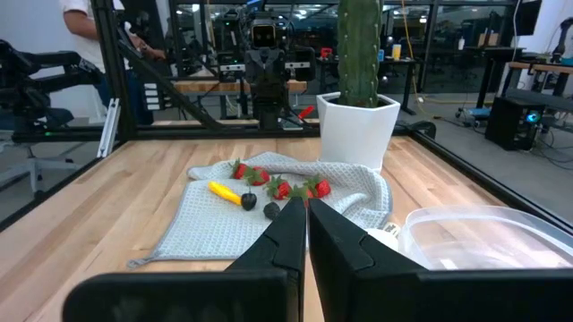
depth of pixel [327, 24]
[inches]
166.3 inches
Distance of pixel [261, 67] from the lens? [inches]
21.2 inches
Depth to pixel [41, 243], please. [inches]
14.2 inches
